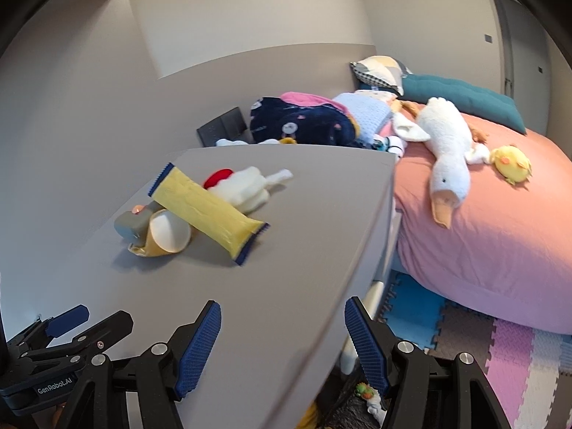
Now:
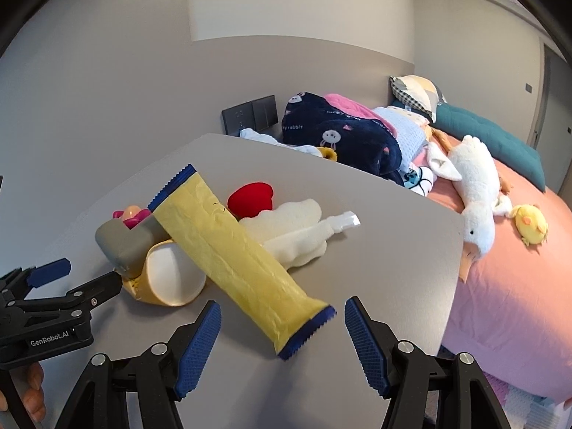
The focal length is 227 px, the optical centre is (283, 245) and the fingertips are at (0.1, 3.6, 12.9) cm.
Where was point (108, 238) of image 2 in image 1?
[123, 222]
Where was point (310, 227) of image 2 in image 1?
[251, 183]
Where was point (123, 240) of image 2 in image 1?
[133, 220]
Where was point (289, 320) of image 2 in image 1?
[235, 232]
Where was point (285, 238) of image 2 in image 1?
[234, 191]
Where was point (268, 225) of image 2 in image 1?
[224, 187]
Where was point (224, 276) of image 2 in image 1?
[195, 217]
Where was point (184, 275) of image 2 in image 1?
[175, 229]
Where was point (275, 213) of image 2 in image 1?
[228, 180]
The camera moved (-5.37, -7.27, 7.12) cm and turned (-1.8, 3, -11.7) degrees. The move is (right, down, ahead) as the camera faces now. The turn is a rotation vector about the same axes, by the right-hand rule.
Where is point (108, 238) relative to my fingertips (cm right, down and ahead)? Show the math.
Match in image 1: (123, 222)
Lens distortion: too large to triangulate
Estimated depth ≈ 15.3 cm
Right of the camera ≈ -15.1 cm
Down from the camera ≈ -0.6 cm
From the fingertips = (right, down, depth) - fingertips = (-15.1, -0.6, 15.3) - (0.1, 3.6, 12.9) = (-15.2, -4.2, 2.4) cm
Between the fingers? no
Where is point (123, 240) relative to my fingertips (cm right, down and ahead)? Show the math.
Match in image 1: (133, 220)
Lens distortion: too large to triangulate
Estimated depth ≈ 15.3 cm
Right of the camera ≈ -13.2 cm
Down from the camera ≈ -0.4 cm
From the fingertips = (right, down, depth) - fingertips = (-13.2, -0.4, 15.3) - (0.1, 3.6, 12.9) = (-13.3, -4.0, 2.4) cm
Between the fingers? no
